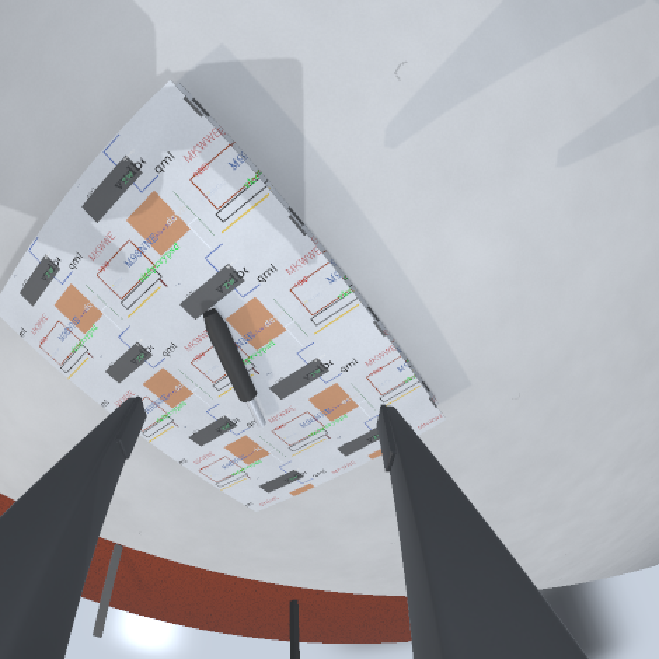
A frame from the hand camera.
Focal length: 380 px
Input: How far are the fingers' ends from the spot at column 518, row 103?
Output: 139 mm
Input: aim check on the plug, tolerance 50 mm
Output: Yep
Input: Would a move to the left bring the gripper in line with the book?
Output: Yep
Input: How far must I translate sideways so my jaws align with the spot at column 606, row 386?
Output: Right: 207 mm
